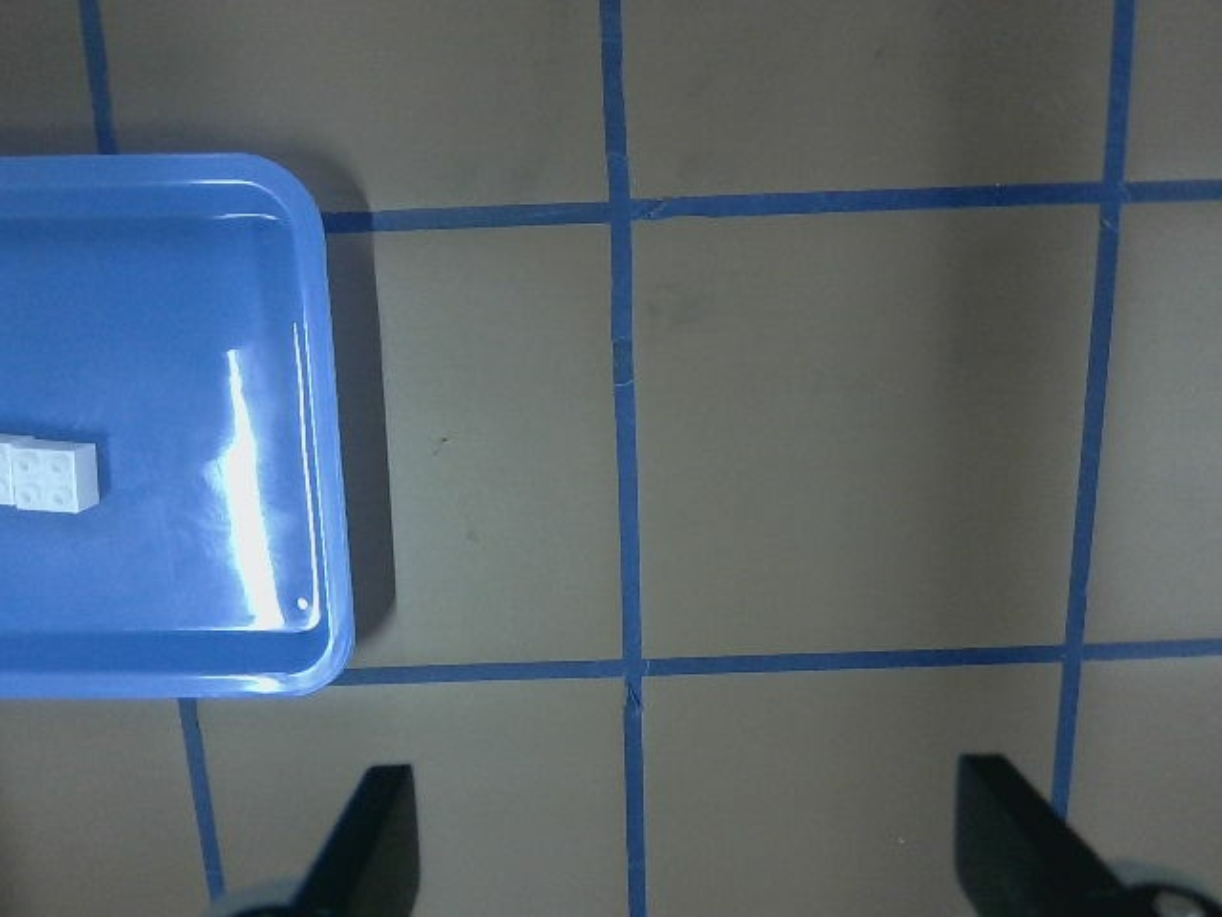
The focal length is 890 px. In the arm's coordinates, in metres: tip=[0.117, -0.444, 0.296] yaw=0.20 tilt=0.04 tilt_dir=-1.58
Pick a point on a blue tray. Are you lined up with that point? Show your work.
Blue tray: pixel (167, 310)
Going straight down, the gripper lands at: (644, 481)
Gap right in the image ~ -0.235 m
Gap up in the image ~ 0.094 m
Image right, in the arm's axes = (cos(yaw), sin(yaw)) = (cos(0.20), sin(0.20)) = (0.980, 0.199)
Image up, in the arm's axes = (-sin(yaw), cos(yaw)) = (-0.199, 0.980)
Move = gap right * image right + gap up * image up = -0.235 * (0.980, 0.199) + 0.094 * (-0.199, 0.980) = (-0.249, 0.045) m
Target = tip + move = (0.117, -0.444) + (-0.249, 0.045) = (-0.132, -0.399) m
Length of the move = sqrt((-0.249)**2 + 0.045**2) = 0.253 m
Lined up (within 0.02 m)? 0.253 >= 0.02, so no
